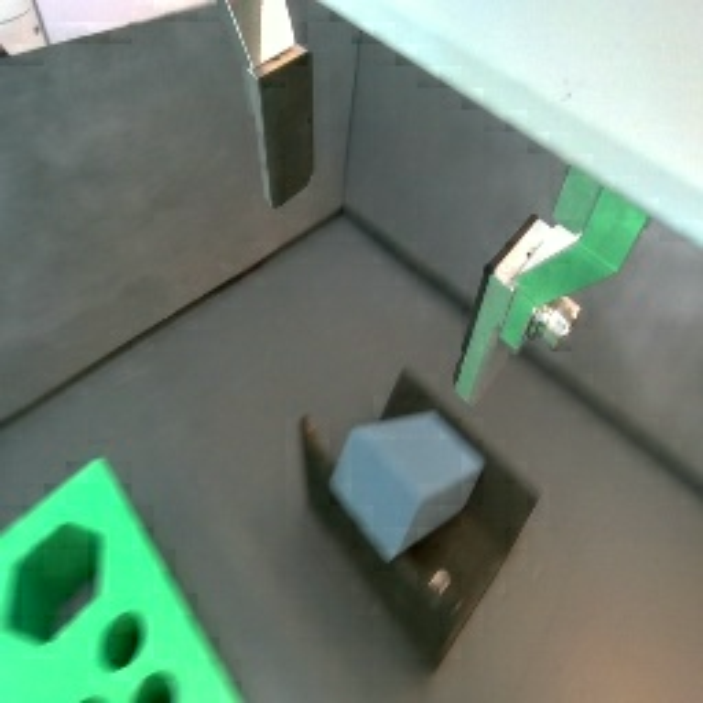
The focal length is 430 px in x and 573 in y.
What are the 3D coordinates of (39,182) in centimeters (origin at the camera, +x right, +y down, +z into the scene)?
(-26.3, -11.2, 36.9)

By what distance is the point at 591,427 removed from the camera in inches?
14.05

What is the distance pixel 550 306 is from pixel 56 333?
0.401 meters

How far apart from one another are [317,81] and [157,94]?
183 mm

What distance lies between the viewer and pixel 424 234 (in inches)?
18.25

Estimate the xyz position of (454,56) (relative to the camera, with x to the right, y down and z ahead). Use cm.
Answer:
(2.0, -4.0, 7.6)

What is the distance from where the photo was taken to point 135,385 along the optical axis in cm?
38.0

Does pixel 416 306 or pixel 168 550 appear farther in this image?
pixel 416 306

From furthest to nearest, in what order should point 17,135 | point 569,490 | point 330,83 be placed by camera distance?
point 330,83 > point 17,135 > point 569,490

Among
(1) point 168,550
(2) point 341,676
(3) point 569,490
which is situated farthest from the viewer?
(3) point 569,490

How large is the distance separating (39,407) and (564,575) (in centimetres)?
42.5

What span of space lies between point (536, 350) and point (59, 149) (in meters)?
0.448

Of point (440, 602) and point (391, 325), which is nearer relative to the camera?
point (440, 602)

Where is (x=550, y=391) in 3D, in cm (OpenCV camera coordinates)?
(18.3, 2.4, 37.8)

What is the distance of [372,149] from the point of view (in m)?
0.513

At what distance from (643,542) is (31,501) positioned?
1.466ft

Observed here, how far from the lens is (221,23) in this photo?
0.453 metres

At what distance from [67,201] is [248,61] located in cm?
32.5

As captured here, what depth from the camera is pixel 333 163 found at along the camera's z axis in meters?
0.519

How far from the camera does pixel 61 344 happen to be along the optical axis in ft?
1.225

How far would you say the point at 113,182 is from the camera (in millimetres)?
398

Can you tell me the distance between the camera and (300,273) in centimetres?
46.9

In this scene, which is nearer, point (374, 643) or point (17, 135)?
point (374, 643)
